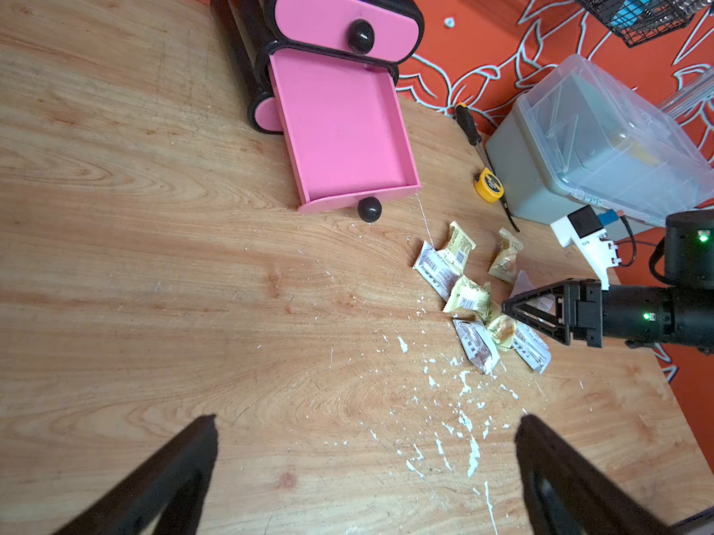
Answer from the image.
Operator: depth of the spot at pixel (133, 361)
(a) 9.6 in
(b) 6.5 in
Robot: (a) 9.6 in
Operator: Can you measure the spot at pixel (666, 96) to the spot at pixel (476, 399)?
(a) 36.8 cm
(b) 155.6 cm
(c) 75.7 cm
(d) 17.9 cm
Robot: (c) 75.7 cm
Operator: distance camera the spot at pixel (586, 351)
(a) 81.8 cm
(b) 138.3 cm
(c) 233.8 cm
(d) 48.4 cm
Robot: (d) 48.4 cm
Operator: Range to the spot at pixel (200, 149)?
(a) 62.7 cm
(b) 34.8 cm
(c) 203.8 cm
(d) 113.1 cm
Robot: (b) 34.8 cm
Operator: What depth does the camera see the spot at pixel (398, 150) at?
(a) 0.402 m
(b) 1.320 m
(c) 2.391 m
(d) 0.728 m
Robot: (a) 0.402 m
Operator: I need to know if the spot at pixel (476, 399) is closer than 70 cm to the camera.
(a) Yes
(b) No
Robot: (a) Yes
